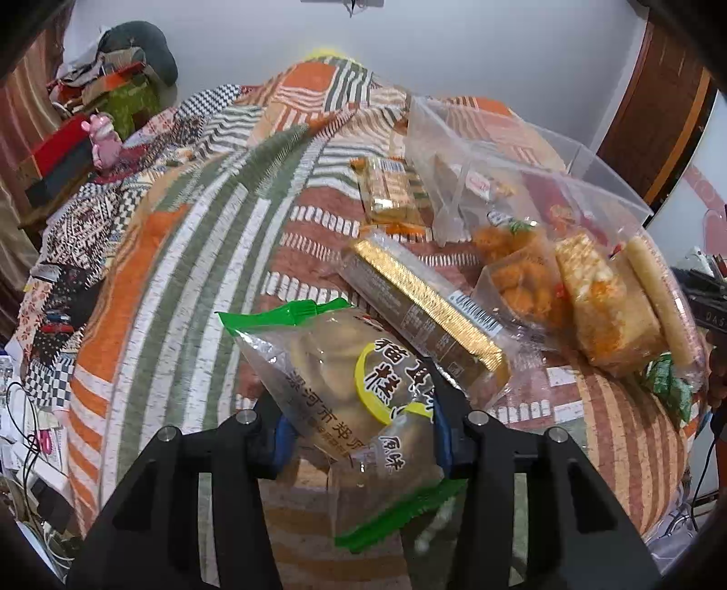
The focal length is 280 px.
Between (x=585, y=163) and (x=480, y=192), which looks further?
(x=585, y=163)

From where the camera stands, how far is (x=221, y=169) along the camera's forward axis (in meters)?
0.26

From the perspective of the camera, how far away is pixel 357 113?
0.35m

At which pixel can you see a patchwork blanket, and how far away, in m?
(181,253), 0.158 m

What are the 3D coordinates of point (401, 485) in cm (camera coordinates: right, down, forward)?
(1.1, 5.5, 6.6)

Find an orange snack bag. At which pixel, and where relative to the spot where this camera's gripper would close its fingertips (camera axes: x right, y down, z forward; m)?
(523,272), offset (0.094, -0.047, 0.015)

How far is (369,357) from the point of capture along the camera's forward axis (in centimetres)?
9.1

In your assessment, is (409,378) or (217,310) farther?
(217,310)

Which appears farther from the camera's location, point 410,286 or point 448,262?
point 448,262

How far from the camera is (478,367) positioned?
0.382 feet

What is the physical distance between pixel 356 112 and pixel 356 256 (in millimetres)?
312

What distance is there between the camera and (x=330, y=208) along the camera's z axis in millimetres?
215

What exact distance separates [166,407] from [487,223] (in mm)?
220

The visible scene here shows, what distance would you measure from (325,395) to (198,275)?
0.14 meters

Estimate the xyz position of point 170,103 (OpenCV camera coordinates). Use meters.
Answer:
(-1.127, -1.108, 1.035)

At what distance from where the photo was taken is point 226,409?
0.423 feet

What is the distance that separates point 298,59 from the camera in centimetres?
105.1

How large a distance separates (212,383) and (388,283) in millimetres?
115

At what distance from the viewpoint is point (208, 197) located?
0.19 m

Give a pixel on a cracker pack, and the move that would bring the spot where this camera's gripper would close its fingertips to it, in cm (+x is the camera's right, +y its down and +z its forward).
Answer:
(604, 308), offset (12.3, -2.7, -2.7)
